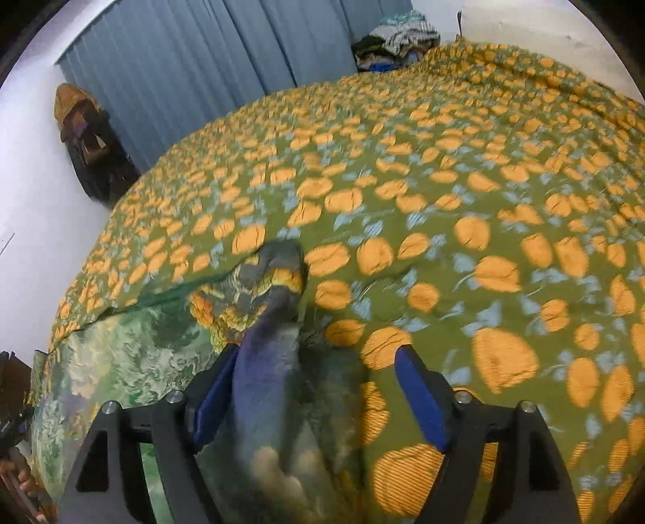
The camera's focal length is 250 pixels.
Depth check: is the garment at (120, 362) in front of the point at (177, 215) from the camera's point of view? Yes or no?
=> yes
